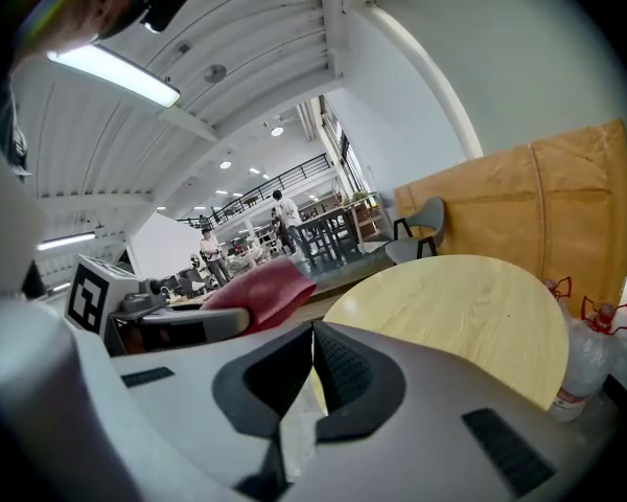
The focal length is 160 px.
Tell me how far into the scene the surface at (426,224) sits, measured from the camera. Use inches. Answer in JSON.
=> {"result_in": 48.9}
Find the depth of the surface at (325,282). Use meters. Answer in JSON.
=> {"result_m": 2.136}
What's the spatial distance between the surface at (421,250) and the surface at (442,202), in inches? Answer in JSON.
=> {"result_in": 17.0}
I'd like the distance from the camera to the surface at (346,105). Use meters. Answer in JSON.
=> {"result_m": 1.964}
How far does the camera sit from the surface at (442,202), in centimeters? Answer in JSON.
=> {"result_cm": 98.5}
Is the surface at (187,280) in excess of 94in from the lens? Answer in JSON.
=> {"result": true}
